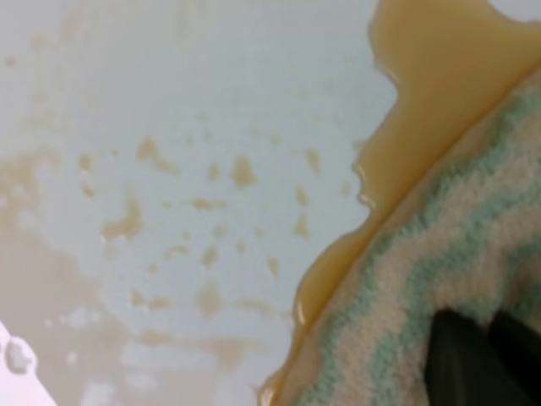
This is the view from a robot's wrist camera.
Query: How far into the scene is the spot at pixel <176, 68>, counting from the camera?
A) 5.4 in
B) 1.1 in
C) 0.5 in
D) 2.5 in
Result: A) 5.4 in
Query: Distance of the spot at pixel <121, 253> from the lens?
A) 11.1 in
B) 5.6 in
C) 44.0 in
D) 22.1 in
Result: B) 5.6 in
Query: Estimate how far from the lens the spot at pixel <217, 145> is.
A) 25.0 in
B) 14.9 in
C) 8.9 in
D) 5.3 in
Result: D) 5.3 in
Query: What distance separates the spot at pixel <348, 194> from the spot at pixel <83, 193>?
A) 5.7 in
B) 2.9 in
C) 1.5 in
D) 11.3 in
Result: B) 2.9 in
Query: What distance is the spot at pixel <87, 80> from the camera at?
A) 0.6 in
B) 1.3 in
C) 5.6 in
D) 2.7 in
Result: C) 5.6 in
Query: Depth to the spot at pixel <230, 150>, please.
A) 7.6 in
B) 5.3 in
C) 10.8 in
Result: B) 5.3 in
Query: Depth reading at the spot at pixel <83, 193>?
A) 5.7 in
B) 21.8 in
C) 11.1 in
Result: A) 5.7 in
